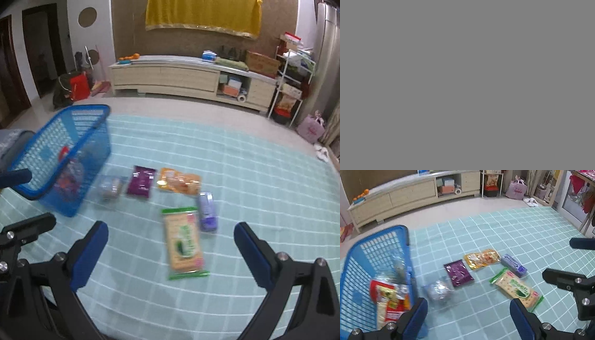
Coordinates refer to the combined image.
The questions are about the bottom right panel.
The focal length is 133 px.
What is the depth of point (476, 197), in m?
1.65
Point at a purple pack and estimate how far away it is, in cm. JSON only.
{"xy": [458, 273], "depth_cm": 33.9}
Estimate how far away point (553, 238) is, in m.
0.46
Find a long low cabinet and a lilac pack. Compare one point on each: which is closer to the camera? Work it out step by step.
Long low cabinet: at (414, 194), depth ≈ 128.9 cm
Lilac pack: at (514, 265), depth ≈ 34.0 cm
Comparison: 34.0 < 128.9
Answer: lilac pack
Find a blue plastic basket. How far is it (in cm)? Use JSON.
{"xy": [358, 270], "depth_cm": 25.5}
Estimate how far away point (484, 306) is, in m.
0.29
